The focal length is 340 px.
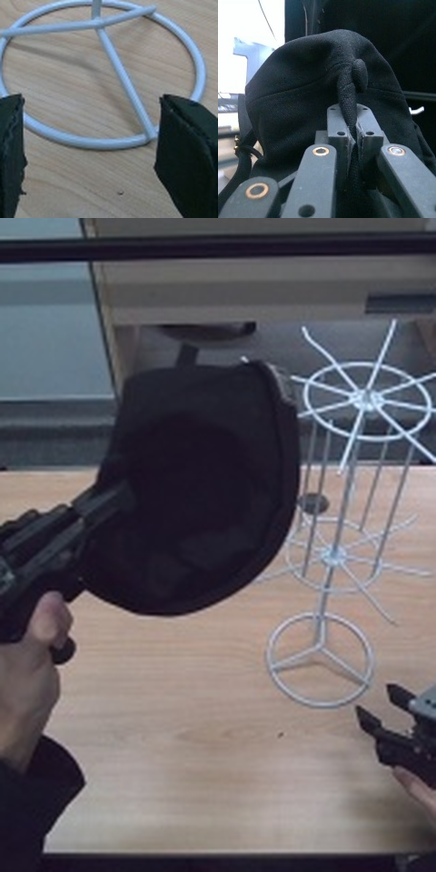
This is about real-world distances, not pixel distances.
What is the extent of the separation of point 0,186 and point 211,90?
171mm

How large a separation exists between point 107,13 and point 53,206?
6.20 inches

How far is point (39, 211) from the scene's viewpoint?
155 mm

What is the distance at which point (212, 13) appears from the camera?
0.270 m

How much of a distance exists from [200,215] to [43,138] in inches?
4.49

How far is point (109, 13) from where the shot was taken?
25.8 centimetres

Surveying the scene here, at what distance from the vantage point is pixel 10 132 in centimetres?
8.1

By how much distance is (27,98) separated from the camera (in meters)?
0.197

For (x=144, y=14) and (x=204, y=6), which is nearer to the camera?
(x=144, y=14)

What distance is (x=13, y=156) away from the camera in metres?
0.080

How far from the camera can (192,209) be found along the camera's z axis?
0.085m

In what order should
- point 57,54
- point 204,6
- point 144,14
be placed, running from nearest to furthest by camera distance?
point 57,54, point 144,14, point 204,6

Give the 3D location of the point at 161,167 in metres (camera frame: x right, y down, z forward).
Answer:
(0.015, 0.017, 0.101)

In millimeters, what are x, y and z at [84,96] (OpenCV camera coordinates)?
(-15, -8, 202)

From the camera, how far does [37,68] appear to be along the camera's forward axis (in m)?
0.213

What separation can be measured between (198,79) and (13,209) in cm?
16.2

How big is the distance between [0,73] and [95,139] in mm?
75

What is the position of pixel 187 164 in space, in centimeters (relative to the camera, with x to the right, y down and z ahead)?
(1.9, 1.4, 8.6)

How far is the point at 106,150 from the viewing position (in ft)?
0.591

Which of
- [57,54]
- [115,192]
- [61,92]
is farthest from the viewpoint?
[57,54]

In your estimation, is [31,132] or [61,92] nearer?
[31,132]

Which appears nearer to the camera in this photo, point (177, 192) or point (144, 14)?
point (177, 192)

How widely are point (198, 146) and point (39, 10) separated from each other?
199mm
